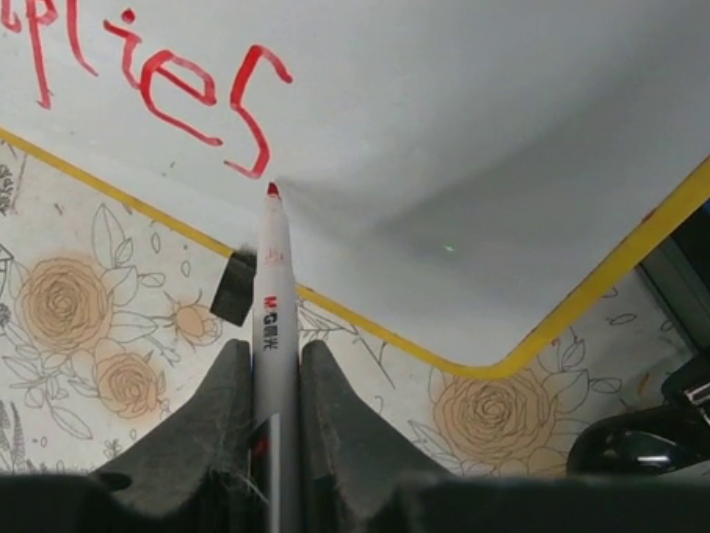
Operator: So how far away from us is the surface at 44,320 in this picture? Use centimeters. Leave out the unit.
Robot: 26.4
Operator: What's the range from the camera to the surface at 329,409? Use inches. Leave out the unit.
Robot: 3.9
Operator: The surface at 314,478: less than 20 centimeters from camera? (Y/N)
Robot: Y
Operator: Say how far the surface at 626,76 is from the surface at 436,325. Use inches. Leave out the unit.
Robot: 4.1
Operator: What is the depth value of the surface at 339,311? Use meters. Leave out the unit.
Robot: 0.231
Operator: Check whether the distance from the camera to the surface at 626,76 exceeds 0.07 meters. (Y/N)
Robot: Y
